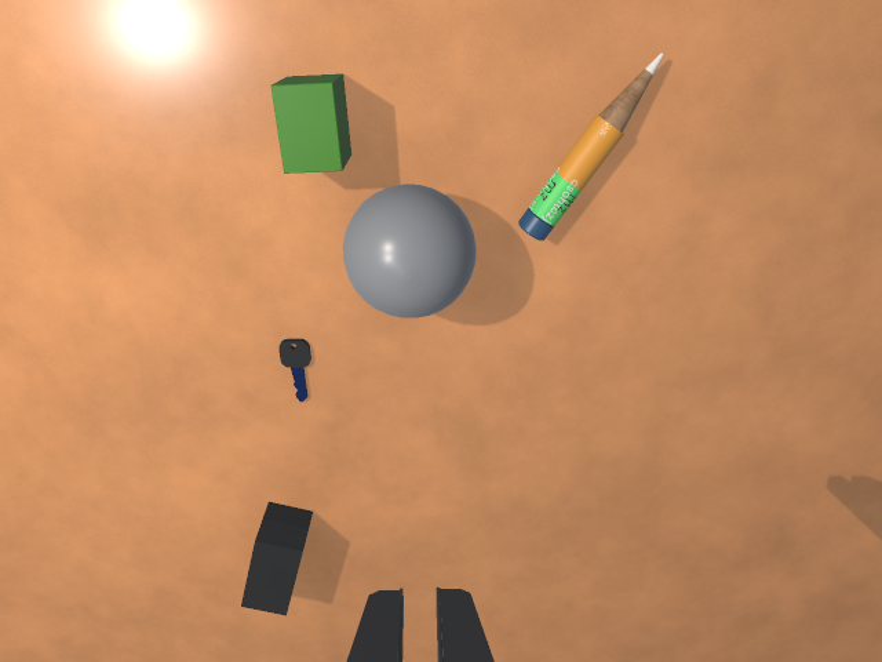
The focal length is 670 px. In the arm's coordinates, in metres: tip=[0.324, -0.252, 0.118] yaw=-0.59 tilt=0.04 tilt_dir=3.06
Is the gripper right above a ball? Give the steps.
Ball: pixel (409, 251)
Where the gripper would land: (434, 242)
Gap right in the picture ≈ -0.011 m
Gap up in the picture ≈ -0.003 m
Picture right, in the arm's axes = (cos(yaw), sin(yaw)) = (cos(-0.59), sin(-0.59)) = (0.831, -0.556)
Picture up, in the arm's axes = (-sin(yaw), cos(yaw)) = (0.556, 0.831)
Move = gap right · picture right + gap up · picture up = -0.011 · (0.831, -0.556) + (-0.003) · (0.556, 0.831) = (-0.011, 0.004) m
Goal = tip + move = (0.324, -0.252) + (-0.011, 0.004) = (0.313, -0.248) m
Distance to move = √((-0.011)² + 0.004²) = 0.012 m
Lined up (within 0.02 m)? 0.012 < 0.02, so yes
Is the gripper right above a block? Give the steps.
Block: pixel (312, 123)
Where the gripper would land: (434, 242)
Gap right in the picture ≈ -0.059 m
Gap up in the picture ≈ 0.050 m
Picture right, in the arm's axes = (cos(yaw), sin(yaw)) = (cos(-0.59), sin(-0.59)) = (0.831, -0.556)
Picture up, in the arm's axes = (-sin(yaw), cos(yaw)) = (0.556, 0.831)
Move = gap right · picture right + gap up · picture up = -0.059 · (0.831, -0.556) + 0.050 · (0.556, 0.831) = (-0.021, 0.074) m
Goal = tip + move = (0.324, -0.252) + (-0.021, 0.074) = (0.303, -0.178) m
Distance to move = √((-0.021)² + 0.074²) = 0.077 m
Lined up (within 0.02 m)? 0.077 ≥ 0.02, so no
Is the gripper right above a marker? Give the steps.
Marker: pixel (585, 157)
Where the gripper would land: (434, 242)
Gap right in the picture ≈ 0.076 m
Gap up in the picture ≈ 0.030 m
Picture right, in the arm's axes = (cos(yaw), sin(yaw)) = (cos(-0.59), sin(-0.59)) = (0.831, -0.556)
Picture up, in the arm's axes = (-sin(yaw), cos(yaw)) = (0.556, 0.831)
Move = gap right · picture right + gap up · picture up = 0.076 · (0.831, -0.556) + 0.030 · (0.556, 0.831) = (0.080, -0.017) m
Goal = tip + move = (0.324, -0.252) + (0.080, -0.017) = (0.404, -0.269) m
Distance to move = √(0.080² + (-0.017)²) = 0.082 m
Lined up (within 0.02 m)? 0.082 ≥ 0.02, so no
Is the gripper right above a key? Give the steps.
Key: pixel (296, 363)
Where the gripper would land: (434, 242)
Gap right in the picture ≈ -0.086 m
Gap up in the picture ≈ -0.100 m
Picture right, in the arm's axes = (cos(yaw), sin(yaw)) = (cos(-0.59), sin(-0.59)) = (0.831, -0.556)
Picture up, in the arm's axes = (-sin(yaw), cos(yaw)) = (0.556, 0.831)
Move = gap right · picture right + gap up · picture up = -0.086 · (0.831, -0.556) + (-0.100) · (0.556, 0.831) = (-0.127, -0.035) m
Goal = tip + move = (0.324, -0.252) + (-0.127, -0.035) = (0.197, -0.287) m
Distance to move = √((-0.127)² + (-0.035)²) = 0.132 m
Lined up (within 0.02 m)? 0.132 ≥ 0.02, so no
